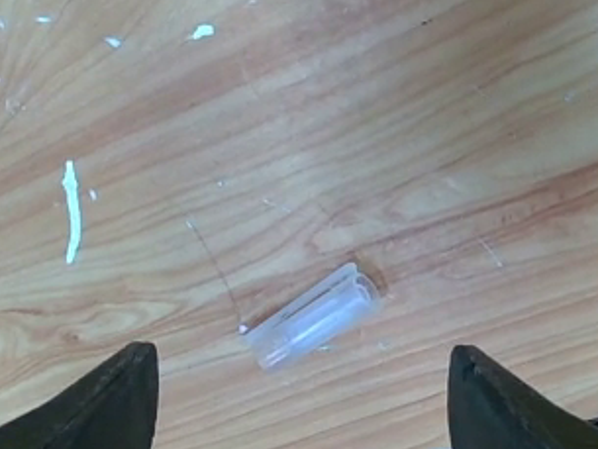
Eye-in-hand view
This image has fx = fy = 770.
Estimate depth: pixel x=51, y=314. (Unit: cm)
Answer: 24.8
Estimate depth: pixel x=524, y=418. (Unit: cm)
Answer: 10.3
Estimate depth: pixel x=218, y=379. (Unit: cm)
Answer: 23.7
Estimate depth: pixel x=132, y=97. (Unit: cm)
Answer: 21.0
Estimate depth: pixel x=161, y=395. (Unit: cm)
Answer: 24.6
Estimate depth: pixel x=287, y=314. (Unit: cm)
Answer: 21.5
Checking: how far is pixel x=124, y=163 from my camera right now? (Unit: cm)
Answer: 21.8
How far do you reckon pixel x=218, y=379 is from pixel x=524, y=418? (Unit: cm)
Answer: 14.7
